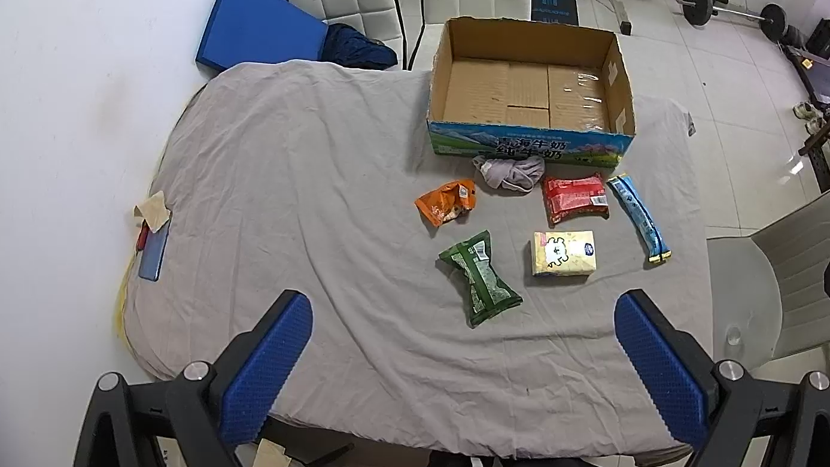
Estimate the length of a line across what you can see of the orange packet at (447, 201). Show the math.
Actual size ≈ 8.3 cm
Endpoints: (423, 214), (474, 188)
Size in pixels = √((474 - 423)² + (214 - 188)²) = 57 px
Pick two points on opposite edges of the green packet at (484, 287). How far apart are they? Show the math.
Actual size ≈ 10.7 cm
Endpoints: (461, 242), (497, 313)
Size in pixels = √((497 - 461)² + (313 - 242)²) = 80 px
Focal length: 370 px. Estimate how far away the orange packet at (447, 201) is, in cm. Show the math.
Depth = focal length × actual size / size in pixels = 370 × 8.3 / 57 = 53.9 cm
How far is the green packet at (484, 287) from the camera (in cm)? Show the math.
Depth = focal length × actual size / size in pixels = 370 × 10.7 / 80 = 49.5 cm
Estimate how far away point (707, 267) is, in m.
0.473
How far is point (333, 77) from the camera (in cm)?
66.1
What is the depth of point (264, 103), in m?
0.624
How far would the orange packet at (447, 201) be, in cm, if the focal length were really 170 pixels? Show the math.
Depth = focal length × actual size / size in pixels = 170 × 8.3 / 57 = 24.8 cm
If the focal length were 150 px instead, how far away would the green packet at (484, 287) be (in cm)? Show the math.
Depth = focal length × actual size / size in pixels = 150 × 10.7 / 80 = 20.1 cm
